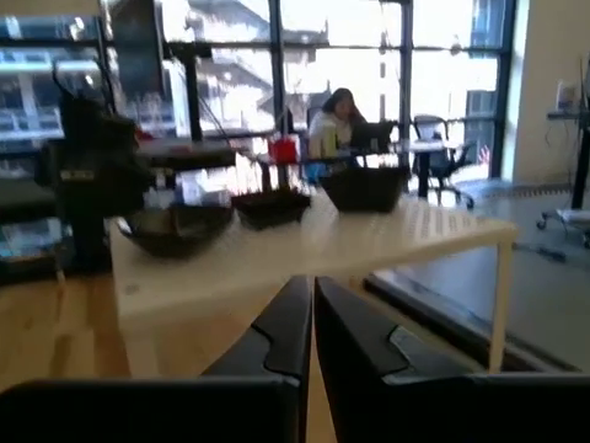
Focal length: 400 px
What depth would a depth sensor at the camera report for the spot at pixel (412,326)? 18.7 inches.
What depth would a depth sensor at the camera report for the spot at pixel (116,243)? 13.0 inches.
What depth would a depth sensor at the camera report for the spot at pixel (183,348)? 17.5 inches.
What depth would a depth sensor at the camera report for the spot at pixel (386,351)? 2.6 inches.
